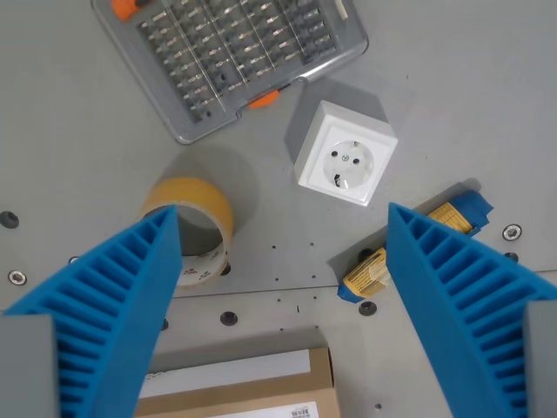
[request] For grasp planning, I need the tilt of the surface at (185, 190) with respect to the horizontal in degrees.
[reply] 88
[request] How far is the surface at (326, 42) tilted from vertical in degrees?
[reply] 87
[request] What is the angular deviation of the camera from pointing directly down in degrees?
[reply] 26
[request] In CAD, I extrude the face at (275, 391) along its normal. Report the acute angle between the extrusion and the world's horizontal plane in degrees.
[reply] 0
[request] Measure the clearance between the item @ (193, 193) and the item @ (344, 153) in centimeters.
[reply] 6.8
